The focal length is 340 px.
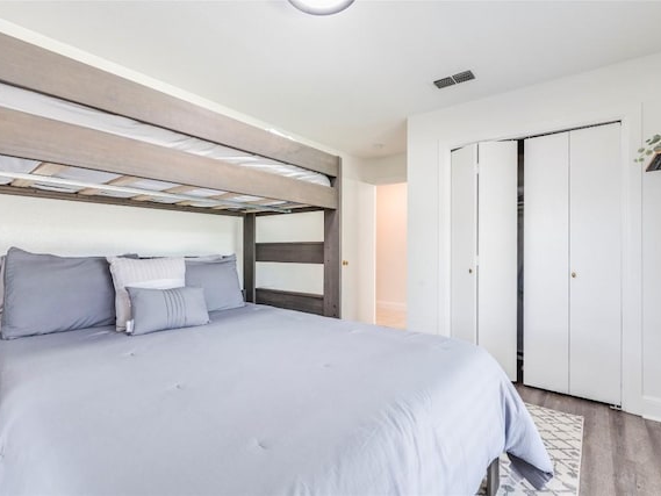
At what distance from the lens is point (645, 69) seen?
230 cm

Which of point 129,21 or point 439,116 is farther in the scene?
point 439,116

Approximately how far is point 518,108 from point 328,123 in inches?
65.8

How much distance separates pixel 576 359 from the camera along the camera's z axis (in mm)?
2532

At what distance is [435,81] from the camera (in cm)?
259

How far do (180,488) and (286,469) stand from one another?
8.1 inches

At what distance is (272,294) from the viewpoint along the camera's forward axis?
317cm

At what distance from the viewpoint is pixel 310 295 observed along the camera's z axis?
2924mm

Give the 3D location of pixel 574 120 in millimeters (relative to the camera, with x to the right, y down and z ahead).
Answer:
(1779, -934, 2520)

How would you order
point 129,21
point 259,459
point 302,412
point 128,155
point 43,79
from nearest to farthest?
point 259,459 → point 302,412 → point 43,79 → point 128,155 → point 129,21

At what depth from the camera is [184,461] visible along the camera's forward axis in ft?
2.33

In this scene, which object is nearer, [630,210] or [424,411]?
[424,411]

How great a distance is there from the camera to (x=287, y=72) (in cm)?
243

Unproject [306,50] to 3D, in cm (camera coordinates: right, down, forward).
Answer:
(-16, -127, 216)

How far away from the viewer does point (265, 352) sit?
1460 mm

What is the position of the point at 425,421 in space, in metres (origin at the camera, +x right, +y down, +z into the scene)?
(0.28, 0.51, 1.00)

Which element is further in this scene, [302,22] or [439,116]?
[439,116]

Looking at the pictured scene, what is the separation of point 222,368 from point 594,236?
2657mm

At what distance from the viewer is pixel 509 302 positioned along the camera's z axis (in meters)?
2.83

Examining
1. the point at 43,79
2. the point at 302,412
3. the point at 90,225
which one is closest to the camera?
the point at 302,412

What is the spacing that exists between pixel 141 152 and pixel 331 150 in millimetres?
2969

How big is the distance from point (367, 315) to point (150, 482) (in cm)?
394

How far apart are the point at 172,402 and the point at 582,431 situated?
2.35m
